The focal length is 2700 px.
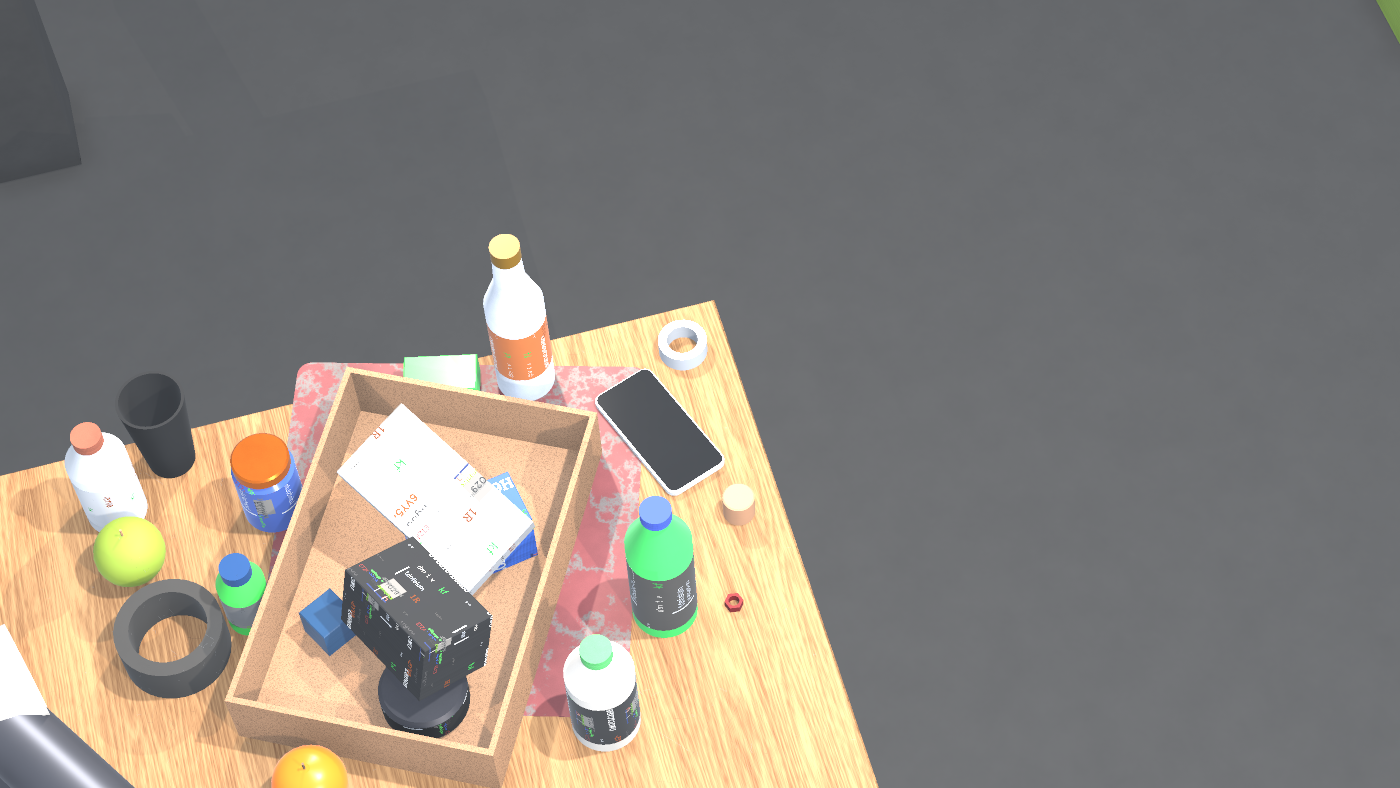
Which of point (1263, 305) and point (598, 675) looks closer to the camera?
point (598, 675)

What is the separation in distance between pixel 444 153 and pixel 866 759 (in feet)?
5.286

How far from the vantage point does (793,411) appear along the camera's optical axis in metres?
3.642

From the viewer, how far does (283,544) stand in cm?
260.4

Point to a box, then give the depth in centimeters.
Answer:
(436,498), 257.9 centimeters

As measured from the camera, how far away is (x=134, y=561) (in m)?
2.625

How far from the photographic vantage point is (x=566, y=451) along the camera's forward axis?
2734 millimetres

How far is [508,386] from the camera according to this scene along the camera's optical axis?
275.4cm

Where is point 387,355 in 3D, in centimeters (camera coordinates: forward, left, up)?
(371.5, 42.9, 5.3)

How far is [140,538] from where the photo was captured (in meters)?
2.630

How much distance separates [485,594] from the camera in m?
2.649

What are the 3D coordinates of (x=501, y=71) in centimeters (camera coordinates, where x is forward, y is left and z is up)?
(397.8, 29.2, 47.4)

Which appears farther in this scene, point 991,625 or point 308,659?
point 991,625

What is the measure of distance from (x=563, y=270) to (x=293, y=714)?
1372 millimetres

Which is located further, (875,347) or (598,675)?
(875,347)

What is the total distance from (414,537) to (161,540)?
268 mm

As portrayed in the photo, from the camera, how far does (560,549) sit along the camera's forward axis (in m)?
2.614

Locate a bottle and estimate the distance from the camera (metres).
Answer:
[517, 324], 2.654 metres

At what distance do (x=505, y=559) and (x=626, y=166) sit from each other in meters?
1.323
